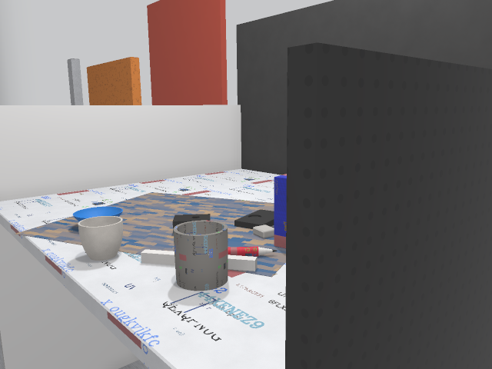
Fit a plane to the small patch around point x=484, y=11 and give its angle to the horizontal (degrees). 90
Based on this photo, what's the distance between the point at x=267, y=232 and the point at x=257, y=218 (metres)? 0.094
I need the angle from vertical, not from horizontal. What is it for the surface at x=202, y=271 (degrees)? 1
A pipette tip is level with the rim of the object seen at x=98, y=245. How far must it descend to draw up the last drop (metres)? 0.058
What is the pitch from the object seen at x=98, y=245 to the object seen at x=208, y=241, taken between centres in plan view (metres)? 0.201
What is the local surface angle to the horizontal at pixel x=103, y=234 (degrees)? 87
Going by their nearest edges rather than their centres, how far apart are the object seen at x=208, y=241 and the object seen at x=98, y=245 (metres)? 0.129
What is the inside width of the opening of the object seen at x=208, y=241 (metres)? 0.066
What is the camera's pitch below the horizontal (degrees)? 10
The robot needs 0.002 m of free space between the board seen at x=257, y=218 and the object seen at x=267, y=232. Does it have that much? Yep.
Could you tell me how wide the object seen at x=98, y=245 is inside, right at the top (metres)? 0.064
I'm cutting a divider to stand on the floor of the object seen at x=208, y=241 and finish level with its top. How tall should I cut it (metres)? 0.069
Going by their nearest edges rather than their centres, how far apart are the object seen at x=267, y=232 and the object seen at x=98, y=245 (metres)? 0.243
